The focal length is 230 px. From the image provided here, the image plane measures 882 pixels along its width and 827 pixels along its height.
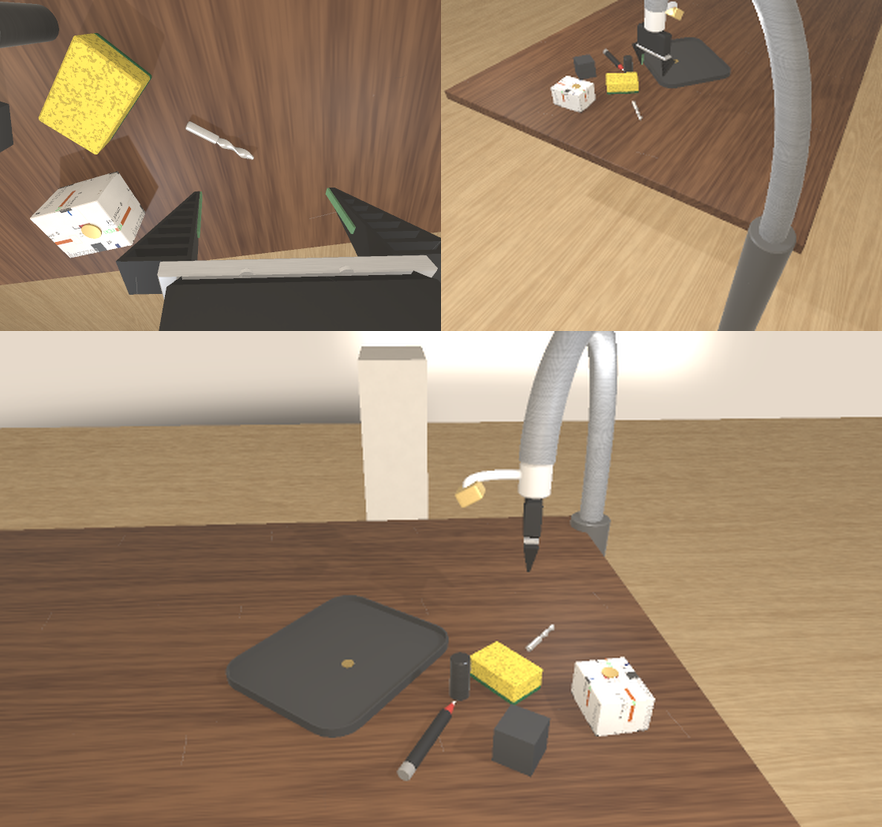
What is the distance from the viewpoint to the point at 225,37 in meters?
0.20

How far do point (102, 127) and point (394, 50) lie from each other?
27.1cm

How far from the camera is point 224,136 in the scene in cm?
25.5

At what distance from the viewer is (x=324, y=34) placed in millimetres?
199

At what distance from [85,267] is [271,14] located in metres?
0.45

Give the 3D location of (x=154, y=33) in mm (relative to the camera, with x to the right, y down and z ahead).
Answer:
(-59, -117, 201)

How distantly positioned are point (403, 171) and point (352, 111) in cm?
10.6

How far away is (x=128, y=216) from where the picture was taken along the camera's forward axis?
28.2 cm

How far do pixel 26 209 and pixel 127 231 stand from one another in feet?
0.57

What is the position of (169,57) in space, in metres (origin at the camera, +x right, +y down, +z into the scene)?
(-0.047, -0.101, 0.211)

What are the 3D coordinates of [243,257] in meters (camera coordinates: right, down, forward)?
(0.146, 0.594, 1.537)

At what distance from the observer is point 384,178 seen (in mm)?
281

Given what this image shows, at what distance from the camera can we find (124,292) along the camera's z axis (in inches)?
71.15

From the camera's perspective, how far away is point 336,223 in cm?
32.3

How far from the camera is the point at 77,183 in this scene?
11.46 inches

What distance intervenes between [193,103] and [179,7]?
0.08m

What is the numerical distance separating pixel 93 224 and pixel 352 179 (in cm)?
30.4

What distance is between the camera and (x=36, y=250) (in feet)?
1.22
